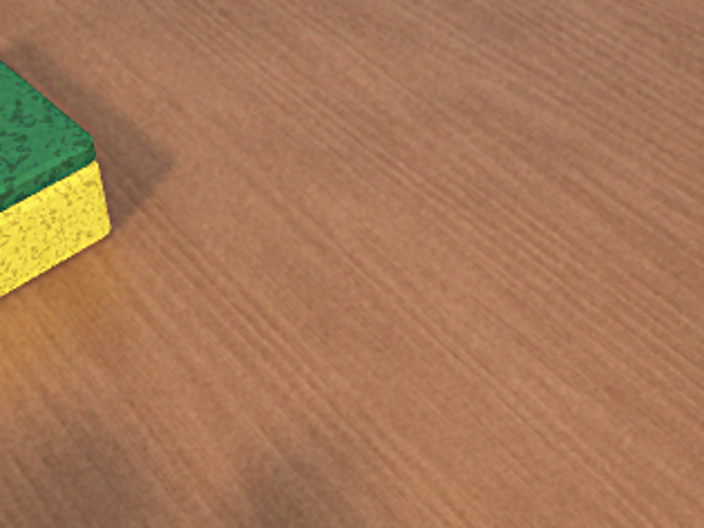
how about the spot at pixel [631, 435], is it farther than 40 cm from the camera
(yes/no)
no
